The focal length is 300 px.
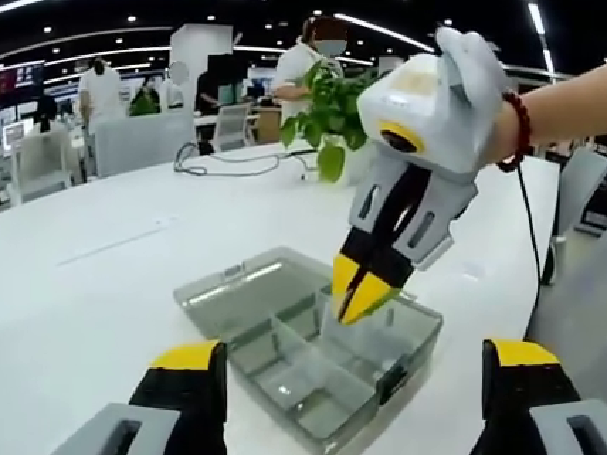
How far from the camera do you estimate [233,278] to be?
0.341 m

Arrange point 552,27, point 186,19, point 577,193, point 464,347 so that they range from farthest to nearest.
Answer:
1. point 186,19
2. point 552,27
3. point 577,193
4. point 464,347

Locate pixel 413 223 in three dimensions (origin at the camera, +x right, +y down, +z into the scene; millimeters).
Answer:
(71, -2, 184)

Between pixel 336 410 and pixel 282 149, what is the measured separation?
3.699ft

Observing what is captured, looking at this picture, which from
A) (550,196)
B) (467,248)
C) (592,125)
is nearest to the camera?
(592,125)

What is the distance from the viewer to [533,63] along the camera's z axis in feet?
12.656

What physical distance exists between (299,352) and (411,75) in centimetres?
21.5

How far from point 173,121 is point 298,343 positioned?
1.169 m

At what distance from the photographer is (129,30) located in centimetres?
399.0

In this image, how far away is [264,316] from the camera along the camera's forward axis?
0.280m

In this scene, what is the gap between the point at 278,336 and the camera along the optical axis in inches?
9.92

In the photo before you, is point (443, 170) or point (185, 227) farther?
point (185, 227)

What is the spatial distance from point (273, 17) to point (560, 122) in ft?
19.750

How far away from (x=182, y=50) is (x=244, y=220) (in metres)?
5.450

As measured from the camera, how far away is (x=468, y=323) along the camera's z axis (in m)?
0.283

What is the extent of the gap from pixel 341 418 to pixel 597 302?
256 millimetres

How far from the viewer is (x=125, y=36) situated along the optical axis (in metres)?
4.163

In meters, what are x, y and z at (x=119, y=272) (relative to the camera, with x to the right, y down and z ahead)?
(-0.282, 0.070, 0.390)

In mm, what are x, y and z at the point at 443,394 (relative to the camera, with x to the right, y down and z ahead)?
(114, 148, 208)

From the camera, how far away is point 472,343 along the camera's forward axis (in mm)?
256

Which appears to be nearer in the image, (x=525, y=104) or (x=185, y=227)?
(x=525, y=104)

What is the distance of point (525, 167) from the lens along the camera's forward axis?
1.047 m

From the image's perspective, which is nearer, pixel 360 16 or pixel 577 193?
pixel 577 193
